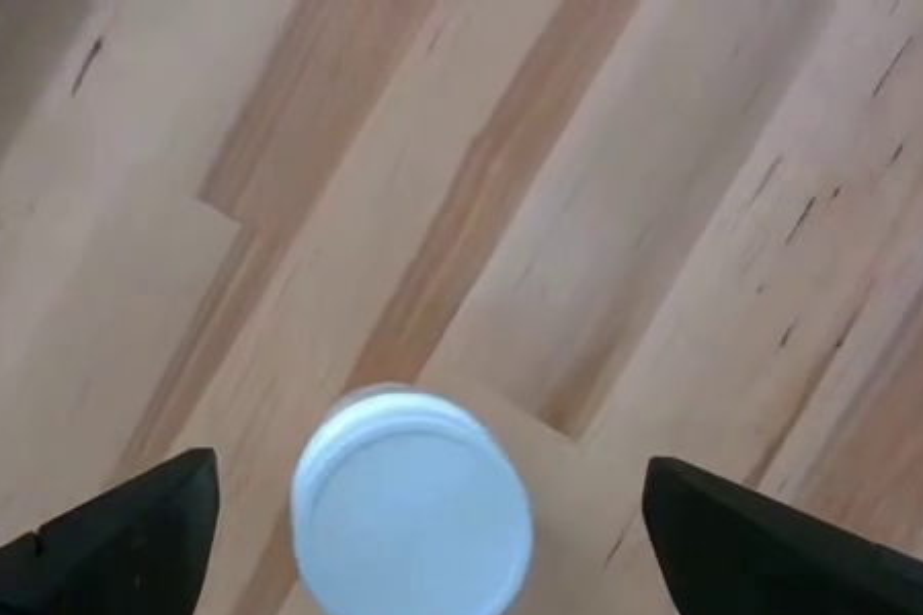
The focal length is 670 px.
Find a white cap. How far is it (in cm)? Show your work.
Location: (411, 521)
Opposite edges: (294, 521), (530, 521)
Apparent span = 530 − 294 = 236 px
True span ≈ 3.5 cm
Depth = focal length × true span ÷ apparent span = 670 × 3.5 ÷ 236 = 9.9 cm
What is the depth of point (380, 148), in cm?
16.5
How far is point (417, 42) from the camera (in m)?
0.165
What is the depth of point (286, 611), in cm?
16.7
